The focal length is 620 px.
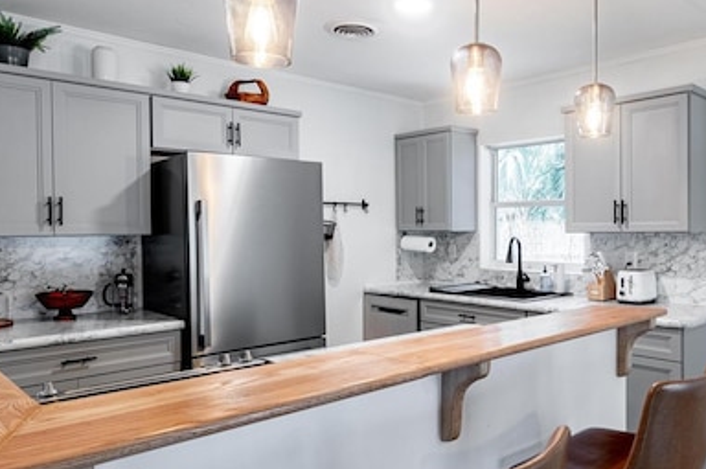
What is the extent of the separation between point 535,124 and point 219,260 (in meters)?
2.47

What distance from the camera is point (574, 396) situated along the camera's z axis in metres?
2.08

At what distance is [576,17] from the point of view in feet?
10.3

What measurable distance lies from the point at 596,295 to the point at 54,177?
3.07 m

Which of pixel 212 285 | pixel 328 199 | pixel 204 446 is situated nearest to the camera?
pixel 204 446

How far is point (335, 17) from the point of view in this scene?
3253 mm

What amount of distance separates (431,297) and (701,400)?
8.60ft

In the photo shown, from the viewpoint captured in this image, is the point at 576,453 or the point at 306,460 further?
the point at 576,453

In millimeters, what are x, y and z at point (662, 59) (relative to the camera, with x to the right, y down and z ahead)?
(1912, -1079, 3668)

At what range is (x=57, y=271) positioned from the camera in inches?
141

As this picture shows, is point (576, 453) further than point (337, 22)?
No

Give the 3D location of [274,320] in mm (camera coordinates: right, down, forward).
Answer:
(-415, 474, 3489)

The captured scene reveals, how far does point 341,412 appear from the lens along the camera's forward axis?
1.44 m

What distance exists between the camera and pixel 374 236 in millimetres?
4957

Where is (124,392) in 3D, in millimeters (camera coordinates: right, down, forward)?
(-429, 301, 1246)

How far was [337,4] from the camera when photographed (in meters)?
3.07

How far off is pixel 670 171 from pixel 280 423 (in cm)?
287

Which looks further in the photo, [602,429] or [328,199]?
[328,199]

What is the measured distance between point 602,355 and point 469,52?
1.18 metres

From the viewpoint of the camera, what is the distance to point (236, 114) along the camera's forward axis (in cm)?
385

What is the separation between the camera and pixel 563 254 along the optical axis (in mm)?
4326

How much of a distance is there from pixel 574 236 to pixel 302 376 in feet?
11.0

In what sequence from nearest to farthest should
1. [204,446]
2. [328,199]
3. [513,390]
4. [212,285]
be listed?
[204,446], [513,390], [212,285], [328,199]
